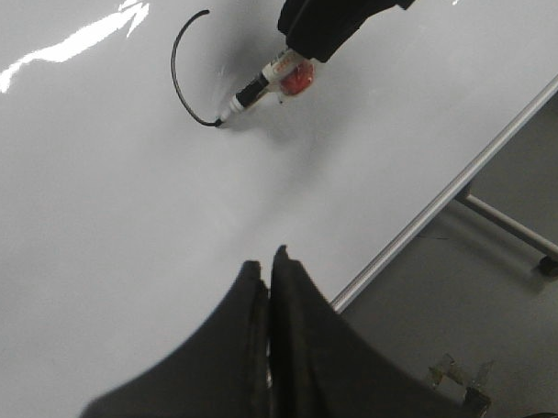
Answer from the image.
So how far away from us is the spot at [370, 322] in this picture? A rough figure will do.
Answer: 118 cm
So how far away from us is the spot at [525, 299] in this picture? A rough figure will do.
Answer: 118 cm
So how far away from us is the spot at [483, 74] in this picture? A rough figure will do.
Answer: 48 cm
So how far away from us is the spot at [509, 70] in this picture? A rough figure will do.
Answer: 50 cm
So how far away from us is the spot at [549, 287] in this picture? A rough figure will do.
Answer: 119 cm
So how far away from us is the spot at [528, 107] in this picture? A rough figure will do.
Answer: 53 cm
